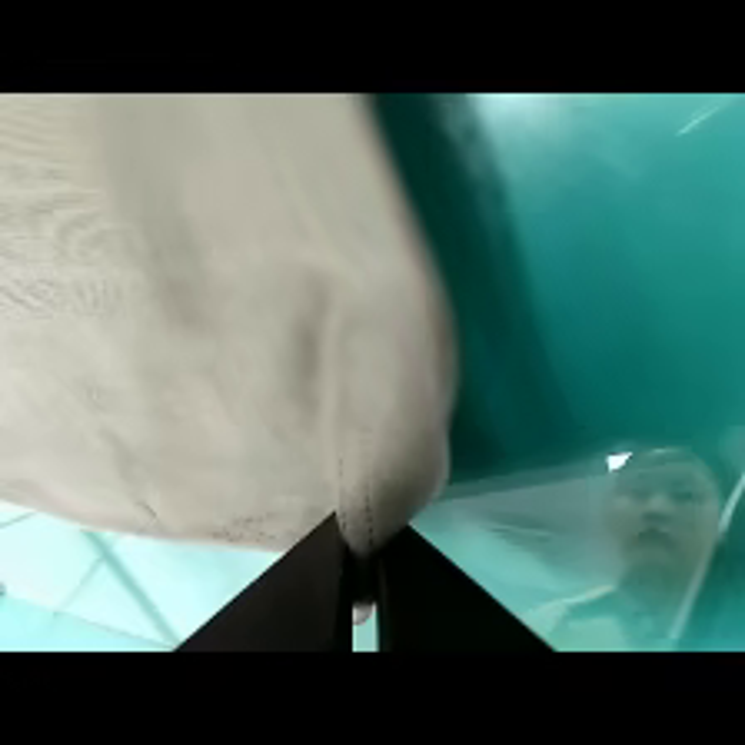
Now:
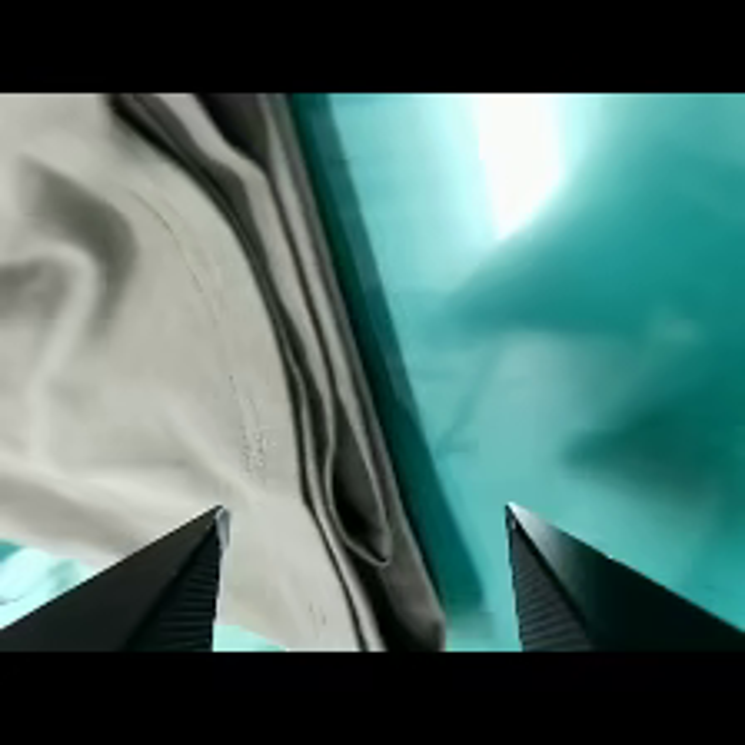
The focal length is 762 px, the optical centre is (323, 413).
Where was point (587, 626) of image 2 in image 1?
on the gripper
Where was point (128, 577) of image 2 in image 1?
on the gripper
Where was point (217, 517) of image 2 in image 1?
on the gripper
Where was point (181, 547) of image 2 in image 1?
on the gripper
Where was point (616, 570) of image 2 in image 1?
on the gripper
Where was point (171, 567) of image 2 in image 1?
on the gripper
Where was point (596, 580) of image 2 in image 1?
on the gripper
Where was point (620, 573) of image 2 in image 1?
on the gripper
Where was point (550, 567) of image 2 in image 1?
on the gripper
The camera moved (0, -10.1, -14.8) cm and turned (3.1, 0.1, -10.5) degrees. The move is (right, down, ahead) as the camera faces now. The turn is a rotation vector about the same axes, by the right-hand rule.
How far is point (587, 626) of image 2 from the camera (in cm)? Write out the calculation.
In image 1: it moves with the camera, so can't triangulate
Depth ≈ 12.1 cm
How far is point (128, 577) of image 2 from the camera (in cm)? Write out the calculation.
In image 1: it moves with the camera, so can't triangulate
Depth ≈ 12.6 cm
